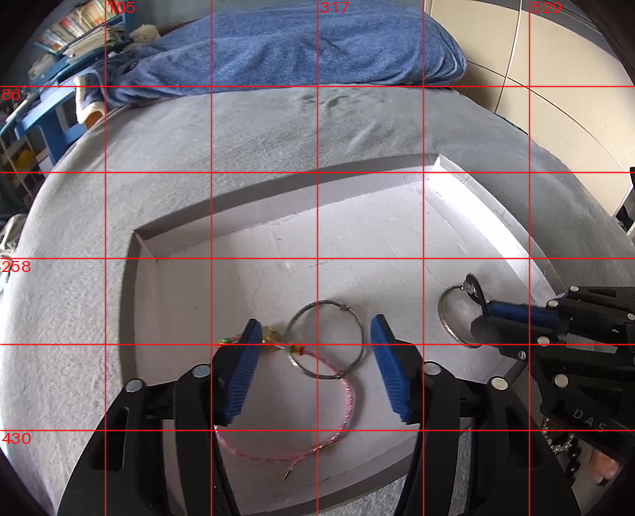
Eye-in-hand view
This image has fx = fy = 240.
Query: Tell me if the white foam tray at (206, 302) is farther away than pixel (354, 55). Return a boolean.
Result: False
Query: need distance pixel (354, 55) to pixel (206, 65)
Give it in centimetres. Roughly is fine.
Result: Going straight from pixel (354, 55) to pixel (206, 65) covers 47 cm.
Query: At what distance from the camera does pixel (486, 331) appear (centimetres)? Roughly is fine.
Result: The distance from the camera to pixel (486, 331) is 11 cm.
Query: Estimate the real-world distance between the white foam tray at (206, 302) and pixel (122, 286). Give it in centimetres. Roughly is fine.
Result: The vector from the white foam tray at (206, 302) to pixel (122, 286) has a length of 6 cm.
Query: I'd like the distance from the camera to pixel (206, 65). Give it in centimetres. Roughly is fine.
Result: Measured from the camera, pixel (206, 65) is 50 cm away.
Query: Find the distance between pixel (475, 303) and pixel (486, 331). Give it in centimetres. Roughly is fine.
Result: The distance separating pixel (475, 303) and pixel (486, 331) is roughly 4 cm.
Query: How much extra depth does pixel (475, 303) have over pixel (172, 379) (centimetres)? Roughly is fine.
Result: The depth of pixel (475, 303) minus the depth of pixel (172, 379) comes out to 4 cm.
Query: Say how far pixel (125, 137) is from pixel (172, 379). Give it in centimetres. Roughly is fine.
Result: From pixel (125, 137) to pixel (172, 379) it is 53 cm.
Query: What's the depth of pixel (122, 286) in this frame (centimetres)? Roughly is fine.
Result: Relative to the camera, pixel (122, 286) sits at a depth of 11 cm.
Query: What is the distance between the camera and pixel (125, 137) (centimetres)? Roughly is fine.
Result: In this image, the depth of pixel (125, 137) is roughly 35 cm.
